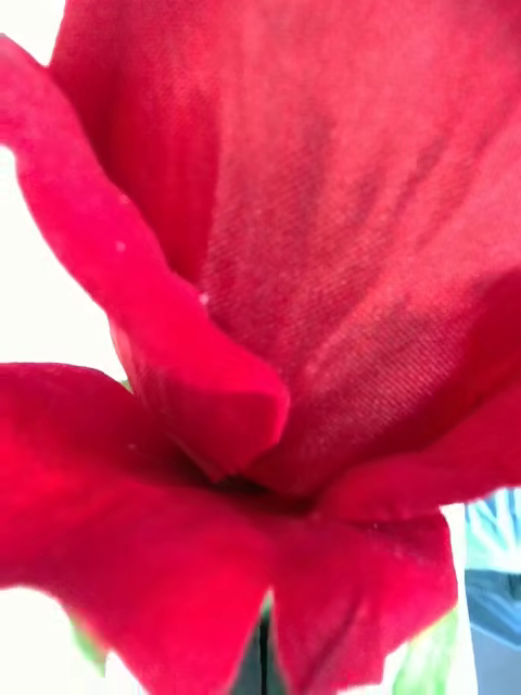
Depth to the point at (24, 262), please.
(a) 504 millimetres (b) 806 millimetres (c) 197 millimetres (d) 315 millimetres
c
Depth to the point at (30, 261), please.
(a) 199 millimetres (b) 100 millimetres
a
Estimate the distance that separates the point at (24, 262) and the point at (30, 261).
3 millimetres
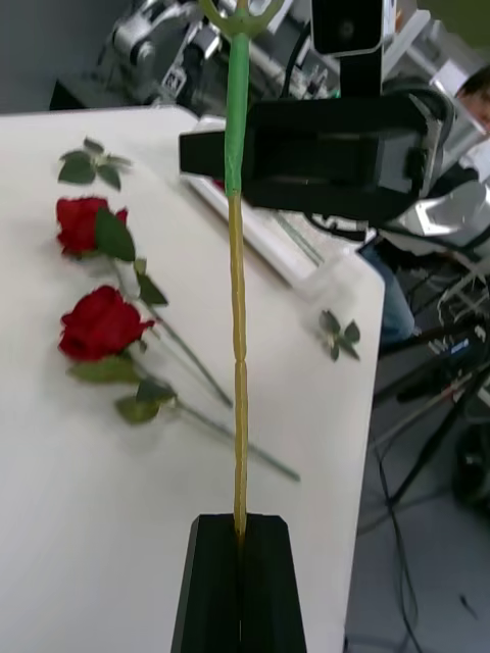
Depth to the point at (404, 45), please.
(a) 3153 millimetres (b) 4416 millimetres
b
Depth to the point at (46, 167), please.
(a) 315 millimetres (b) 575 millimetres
b
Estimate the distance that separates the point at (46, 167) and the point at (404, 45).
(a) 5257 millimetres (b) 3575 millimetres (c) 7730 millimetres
a
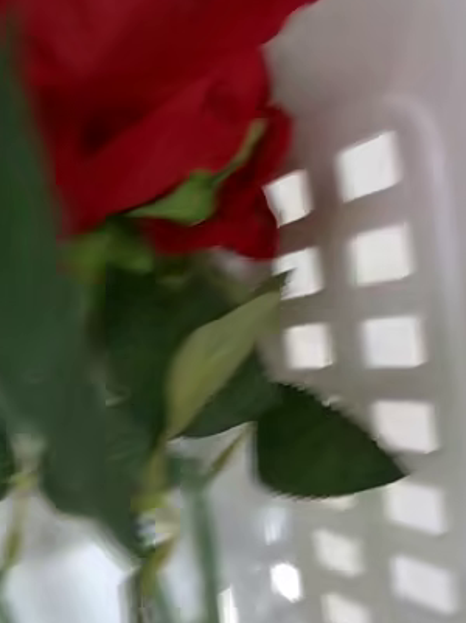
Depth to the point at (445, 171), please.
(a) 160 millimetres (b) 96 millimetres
a
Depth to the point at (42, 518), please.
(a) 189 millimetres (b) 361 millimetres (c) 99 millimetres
a
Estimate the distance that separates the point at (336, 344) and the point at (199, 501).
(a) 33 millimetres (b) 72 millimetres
b
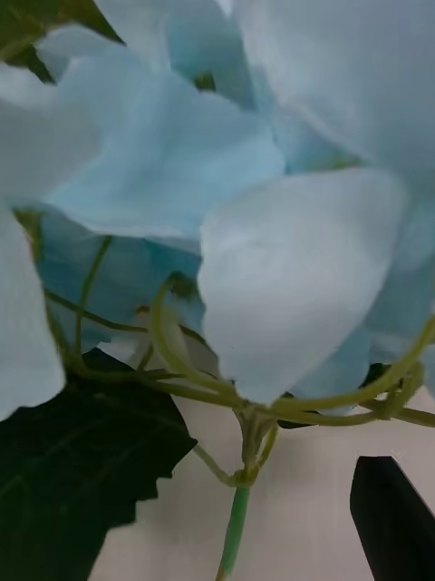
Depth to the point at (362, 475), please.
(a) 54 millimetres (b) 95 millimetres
b
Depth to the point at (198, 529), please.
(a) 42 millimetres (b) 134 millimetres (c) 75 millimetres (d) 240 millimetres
b
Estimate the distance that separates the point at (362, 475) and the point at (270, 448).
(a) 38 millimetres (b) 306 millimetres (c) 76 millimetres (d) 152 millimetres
a
